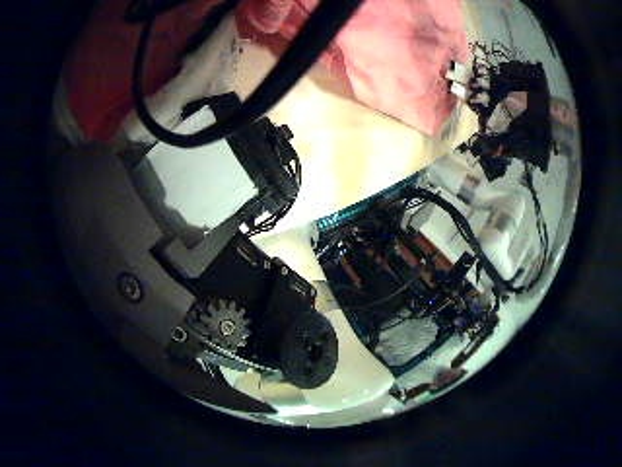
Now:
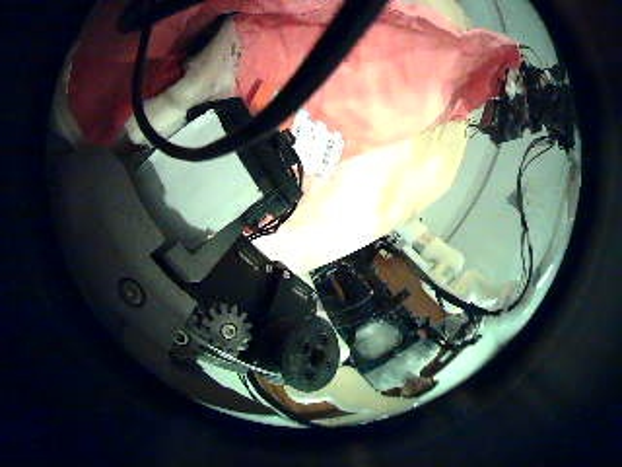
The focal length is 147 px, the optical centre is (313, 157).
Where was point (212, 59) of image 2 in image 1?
moved
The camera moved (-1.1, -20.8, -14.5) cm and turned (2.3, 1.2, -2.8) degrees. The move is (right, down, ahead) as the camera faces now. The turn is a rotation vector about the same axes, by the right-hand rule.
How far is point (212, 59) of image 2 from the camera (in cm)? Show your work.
Same point in image 1: it moved, so can't triangulate
Depth ≈ 10.2 cm
